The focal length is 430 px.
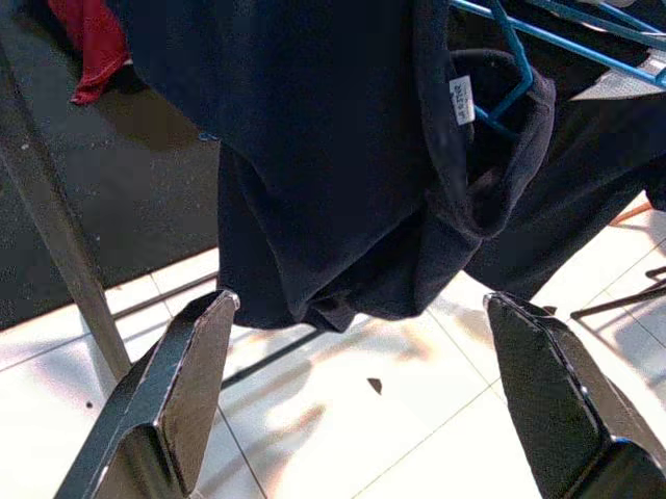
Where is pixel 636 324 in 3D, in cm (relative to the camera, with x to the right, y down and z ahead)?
(87.9, 22.9, 122.4)

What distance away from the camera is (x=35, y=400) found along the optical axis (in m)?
0.785

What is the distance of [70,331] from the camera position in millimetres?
869

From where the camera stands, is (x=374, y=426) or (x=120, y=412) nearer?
(x=120, y=412)

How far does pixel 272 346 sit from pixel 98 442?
0.904 metres

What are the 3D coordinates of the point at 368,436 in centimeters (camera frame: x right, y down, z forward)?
(7.0, 39.2, 87.2)

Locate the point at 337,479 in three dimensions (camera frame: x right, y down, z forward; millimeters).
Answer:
(5, 452, 815)

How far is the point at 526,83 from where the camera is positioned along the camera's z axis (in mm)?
260

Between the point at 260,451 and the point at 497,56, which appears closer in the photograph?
the point at 497,56

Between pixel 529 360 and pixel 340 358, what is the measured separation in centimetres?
90.4

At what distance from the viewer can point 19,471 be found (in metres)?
0.723

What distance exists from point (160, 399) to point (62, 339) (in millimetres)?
961

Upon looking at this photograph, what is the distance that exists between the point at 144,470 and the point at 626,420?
77 millimetres

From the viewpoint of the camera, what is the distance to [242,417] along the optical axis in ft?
2.773

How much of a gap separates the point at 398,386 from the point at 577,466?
926mm

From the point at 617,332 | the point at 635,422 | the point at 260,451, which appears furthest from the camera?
the point at 617,332

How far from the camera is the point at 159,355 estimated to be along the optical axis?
0.256 feet

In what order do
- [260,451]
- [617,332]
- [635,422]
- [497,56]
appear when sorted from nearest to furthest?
1. [635,422]
2. [497,56]
3. [260,451]
4. [617,332]

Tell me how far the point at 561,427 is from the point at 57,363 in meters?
0.974

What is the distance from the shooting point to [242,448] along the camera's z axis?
0.814m

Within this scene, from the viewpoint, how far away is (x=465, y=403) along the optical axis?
3.142ft

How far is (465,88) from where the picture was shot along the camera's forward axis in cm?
22.7

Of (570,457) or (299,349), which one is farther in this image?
(299,349)
